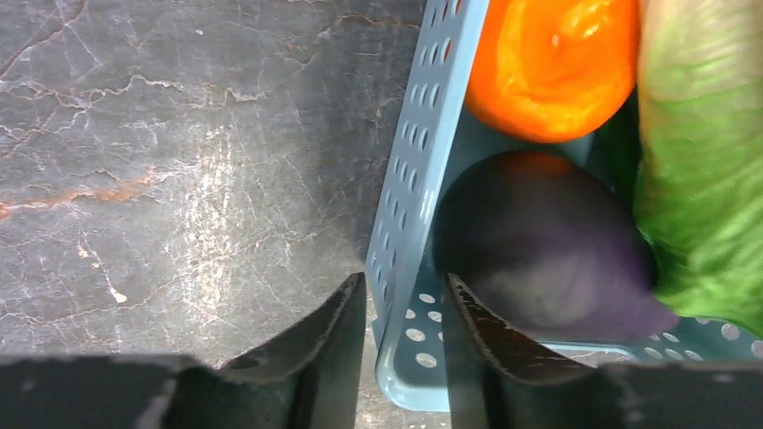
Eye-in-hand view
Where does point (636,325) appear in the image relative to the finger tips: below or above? below
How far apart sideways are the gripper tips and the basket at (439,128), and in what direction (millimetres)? right 11 millimetres
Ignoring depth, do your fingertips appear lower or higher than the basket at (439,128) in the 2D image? lower
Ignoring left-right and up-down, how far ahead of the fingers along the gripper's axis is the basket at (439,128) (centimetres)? about 1.2 centimetres
